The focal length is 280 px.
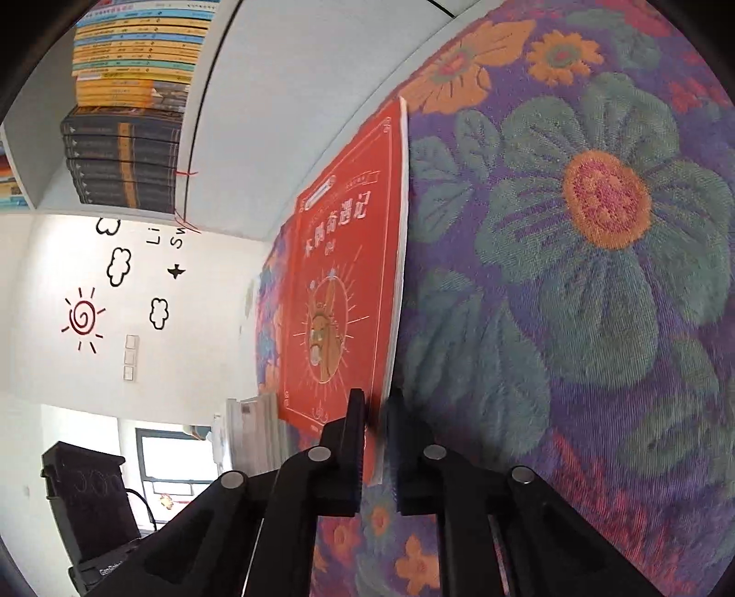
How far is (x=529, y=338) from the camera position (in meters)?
0.08

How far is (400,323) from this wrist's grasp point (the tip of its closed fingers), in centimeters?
4.0

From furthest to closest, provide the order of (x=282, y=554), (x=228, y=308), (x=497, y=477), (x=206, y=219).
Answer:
1. (x=228, y=308)
2. (x=206, y=219)
3. (x=497, y=477)
4. (x=282, y=554)

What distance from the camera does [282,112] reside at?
24.4 cm

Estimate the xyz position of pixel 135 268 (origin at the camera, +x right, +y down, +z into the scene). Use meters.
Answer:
(-1.383, -0.335, 1.214)

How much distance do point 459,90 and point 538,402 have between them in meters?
0.15

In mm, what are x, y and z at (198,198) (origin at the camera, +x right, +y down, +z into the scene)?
(-273, -202, 357)

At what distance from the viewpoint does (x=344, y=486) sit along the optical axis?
0.07 m

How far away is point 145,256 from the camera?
1.26 meters

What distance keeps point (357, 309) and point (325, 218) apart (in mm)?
91

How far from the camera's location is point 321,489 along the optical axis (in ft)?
0.23

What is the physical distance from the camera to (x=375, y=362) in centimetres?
13.7

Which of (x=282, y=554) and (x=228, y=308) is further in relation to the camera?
(x=228, y=308)

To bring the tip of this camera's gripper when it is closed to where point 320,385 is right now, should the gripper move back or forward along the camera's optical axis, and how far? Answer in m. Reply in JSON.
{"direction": "forward", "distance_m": 0.049}

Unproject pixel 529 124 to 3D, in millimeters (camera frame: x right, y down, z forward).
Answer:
(62, -78, 76)

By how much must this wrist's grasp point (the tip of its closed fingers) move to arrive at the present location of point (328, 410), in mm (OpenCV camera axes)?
(-27, 15, 37)

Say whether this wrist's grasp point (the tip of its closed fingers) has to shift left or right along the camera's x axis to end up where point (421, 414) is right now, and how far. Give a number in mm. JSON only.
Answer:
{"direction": "right", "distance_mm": 20}

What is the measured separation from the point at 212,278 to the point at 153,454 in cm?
337.5

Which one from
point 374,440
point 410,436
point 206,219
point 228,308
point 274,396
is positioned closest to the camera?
point 410,436

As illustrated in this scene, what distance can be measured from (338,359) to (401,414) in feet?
0.23

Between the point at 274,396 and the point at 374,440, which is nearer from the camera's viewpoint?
the point at 374,440

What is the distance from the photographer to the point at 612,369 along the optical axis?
0.178ft

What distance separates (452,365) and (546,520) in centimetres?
6.5

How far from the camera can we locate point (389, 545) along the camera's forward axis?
112 mm

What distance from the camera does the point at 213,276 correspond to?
1499 mm

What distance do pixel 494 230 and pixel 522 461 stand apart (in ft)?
0.26

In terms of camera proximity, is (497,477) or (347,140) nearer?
(497,477)
